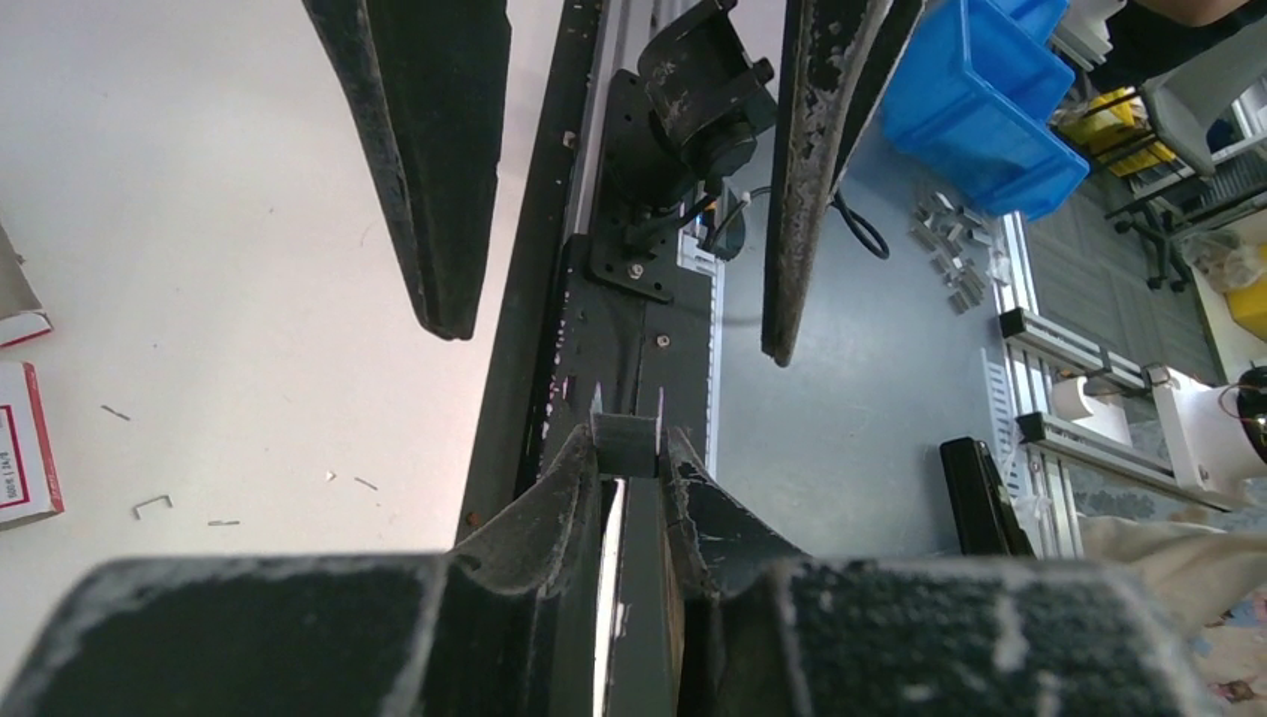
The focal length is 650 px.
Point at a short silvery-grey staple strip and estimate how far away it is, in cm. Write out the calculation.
Location: (626, 445)
Edge pixels: (595, 446), (662, 446)
Apparent size = 662 − 595 = 67 px
Physical size ≈ 1.3 cm
Distance = focal length × physical size / apparent size = 650 × 1.3 / 67 = 12.6 cm
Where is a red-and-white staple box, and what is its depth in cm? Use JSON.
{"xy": [21, 457], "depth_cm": 26.1}
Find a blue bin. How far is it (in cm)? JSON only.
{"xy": [995, 105], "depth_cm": 63.6}
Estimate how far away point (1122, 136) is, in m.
3.565
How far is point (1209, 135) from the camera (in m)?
3.787
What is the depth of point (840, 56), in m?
0.082
